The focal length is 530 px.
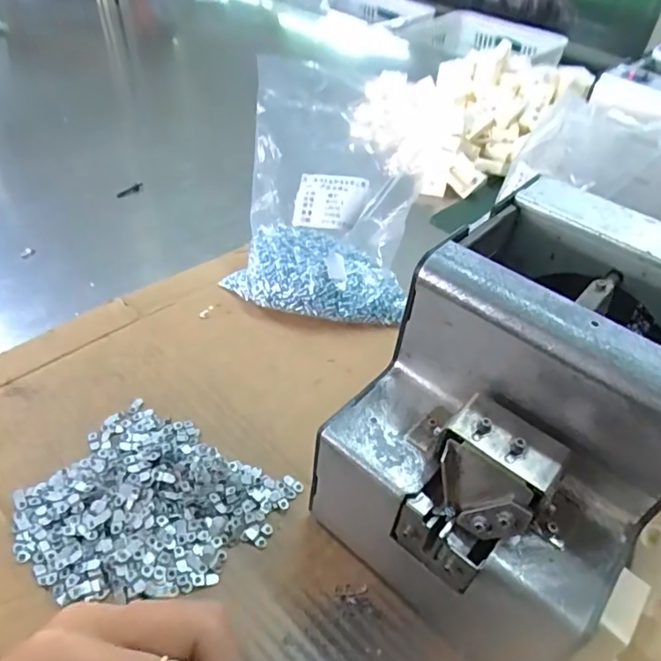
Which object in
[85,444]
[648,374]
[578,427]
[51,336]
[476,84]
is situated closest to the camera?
[648,374]

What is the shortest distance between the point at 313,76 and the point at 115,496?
0.303 m

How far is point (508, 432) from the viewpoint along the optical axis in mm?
212

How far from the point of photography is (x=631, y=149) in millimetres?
340

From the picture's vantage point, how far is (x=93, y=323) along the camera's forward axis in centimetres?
37.4

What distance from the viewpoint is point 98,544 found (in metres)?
0.260

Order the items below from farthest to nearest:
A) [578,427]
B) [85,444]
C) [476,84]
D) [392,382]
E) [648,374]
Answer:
[476,84] > [85,444] > [392,382] > [578,427] > [648,374]

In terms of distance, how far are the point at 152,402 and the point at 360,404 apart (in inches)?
5.92

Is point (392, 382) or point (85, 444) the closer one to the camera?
point (392, 382)

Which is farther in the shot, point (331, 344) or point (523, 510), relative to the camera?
point (331, 344)

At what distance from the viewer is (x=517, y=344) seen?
0.690ft

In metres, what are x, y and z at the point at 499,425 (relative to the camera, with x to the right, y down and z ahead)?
(0.068, 0.038, 0.214)

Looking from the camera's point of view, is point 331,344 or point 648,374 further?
point 331,344

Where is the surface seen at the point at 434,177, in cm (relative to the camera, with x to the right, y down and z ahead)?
(10.5, -15.6, 54.4)

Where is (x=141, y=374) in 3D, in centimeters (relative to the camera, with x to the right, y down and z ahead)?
(-12.3, 2.8, 34.8)

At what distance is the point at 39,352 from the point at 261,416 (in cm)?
15.6

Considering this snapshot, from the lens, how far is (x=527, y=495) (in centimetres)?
20.0

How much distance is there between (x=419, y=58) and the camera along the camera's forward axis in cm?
158.5

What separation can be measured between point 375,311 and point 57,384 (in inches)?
8.54

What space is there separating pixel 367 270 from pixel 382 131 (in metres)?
0.298

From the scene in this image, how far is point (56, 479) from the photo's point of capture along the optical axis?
284 millimetres

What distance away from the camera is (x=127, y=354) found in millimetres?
358

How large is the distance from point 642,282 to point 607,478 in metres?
0.097
